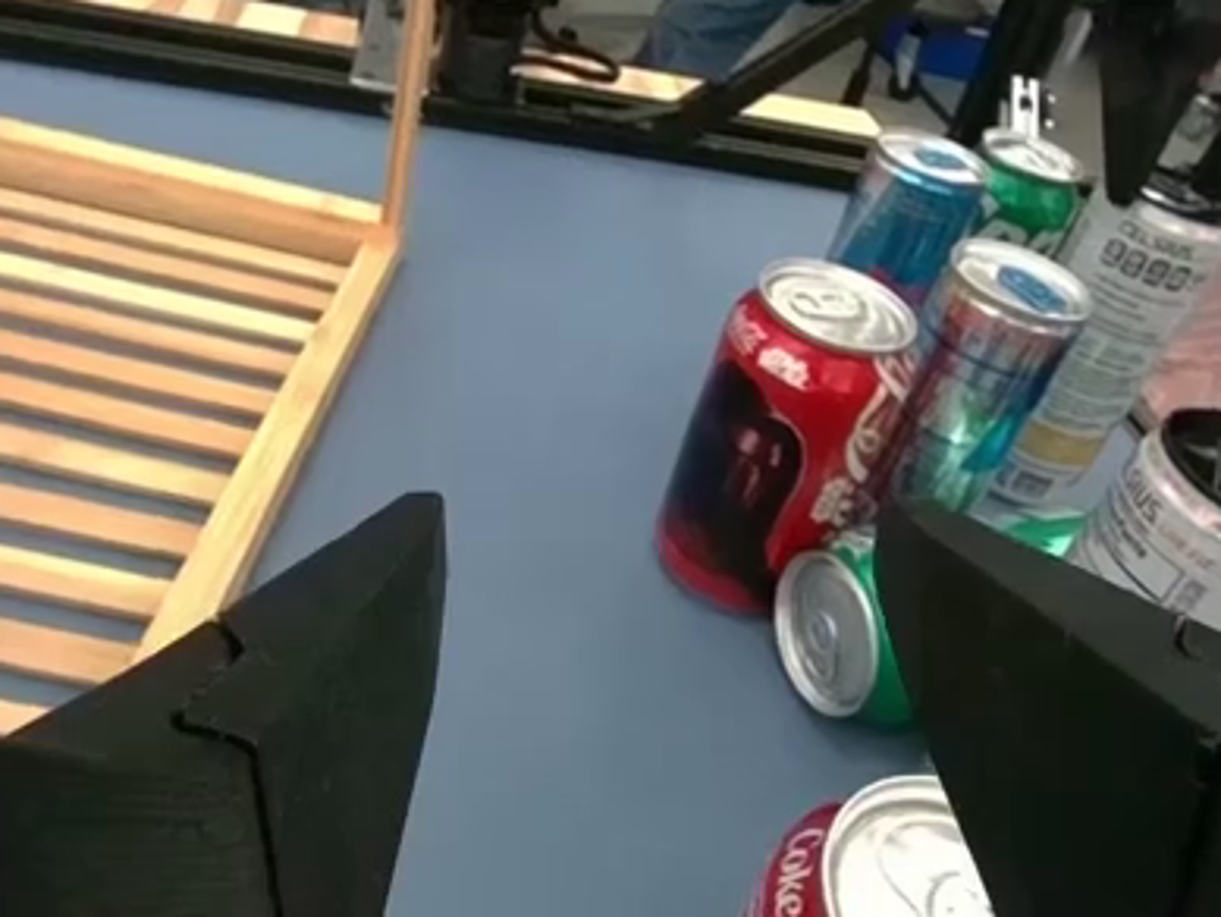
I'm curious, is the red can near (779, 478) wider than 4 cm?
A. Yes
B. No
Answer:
A
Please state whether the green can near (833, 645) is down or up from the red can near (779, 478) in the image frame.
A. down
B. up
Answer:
A
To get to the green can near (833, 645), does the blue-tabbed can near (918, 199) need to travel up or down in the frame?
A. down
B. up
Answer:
A
